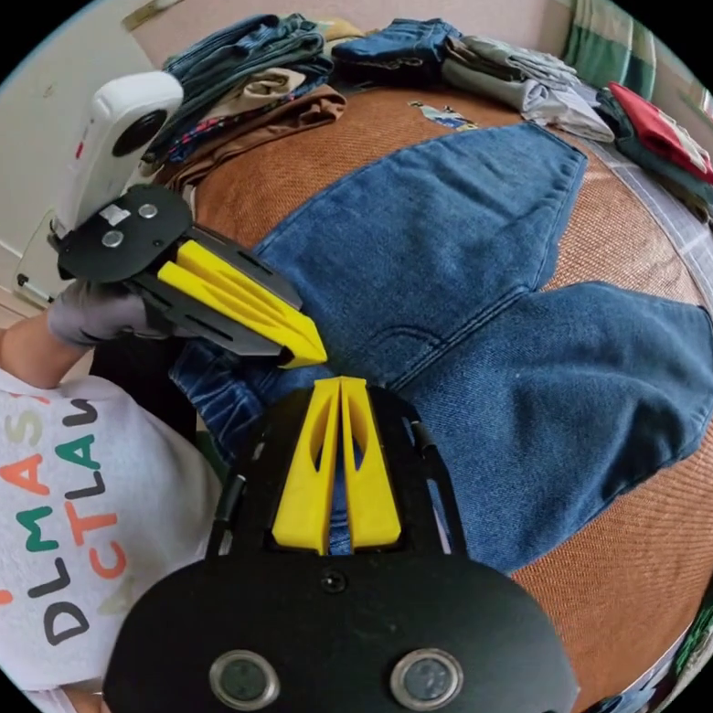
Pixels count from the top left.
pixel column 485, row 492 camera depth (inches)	6.4
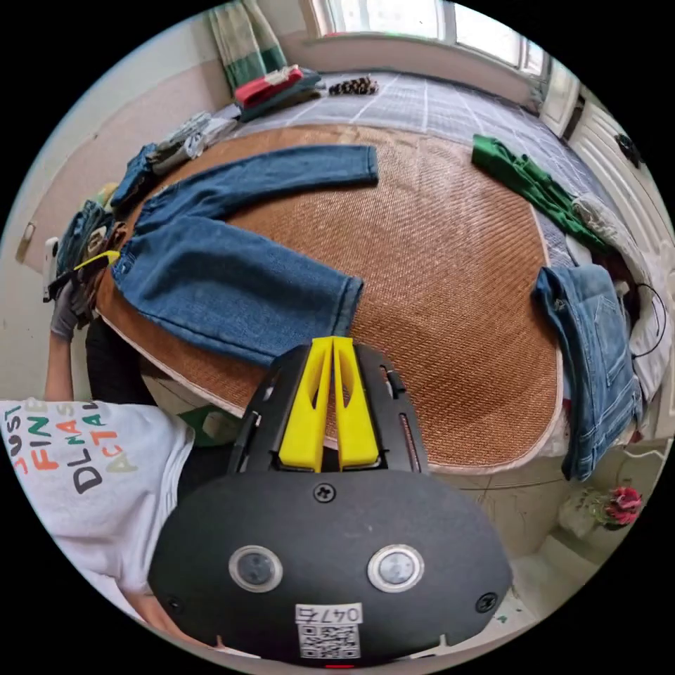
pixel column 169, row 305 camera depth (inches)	10.1
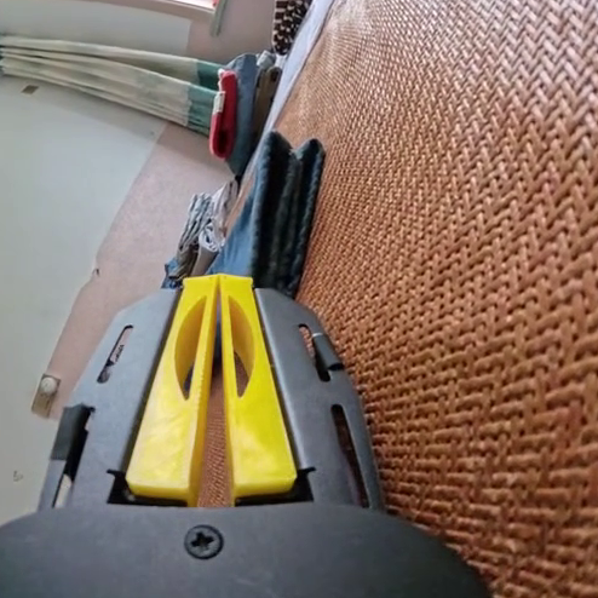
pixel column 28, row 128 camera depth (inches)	68.2
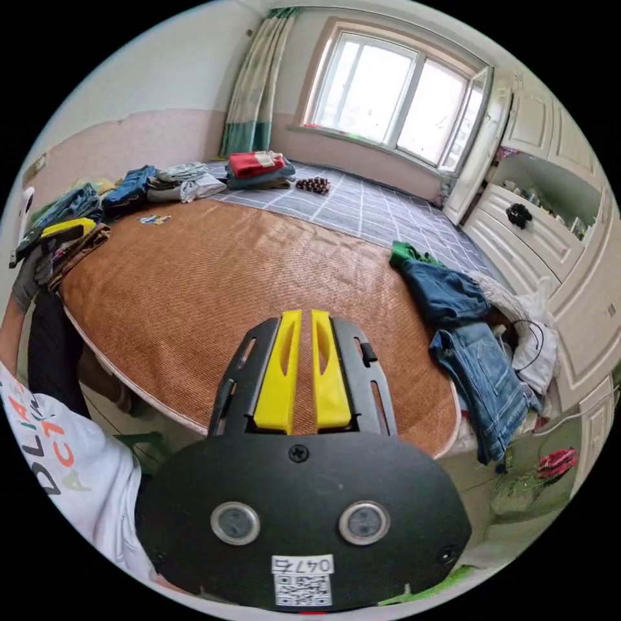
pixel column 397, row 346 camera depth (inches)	15.2
